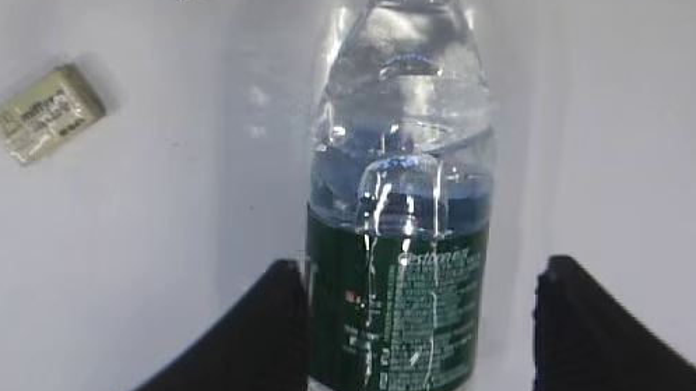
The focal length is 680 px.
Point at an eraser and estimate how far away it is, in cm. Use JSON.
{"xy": [45, 113], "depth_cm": 23.7}
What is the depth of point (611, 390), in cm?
8.0
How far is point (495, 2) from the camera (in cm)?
24.6
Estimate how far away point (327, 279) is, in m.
0.21
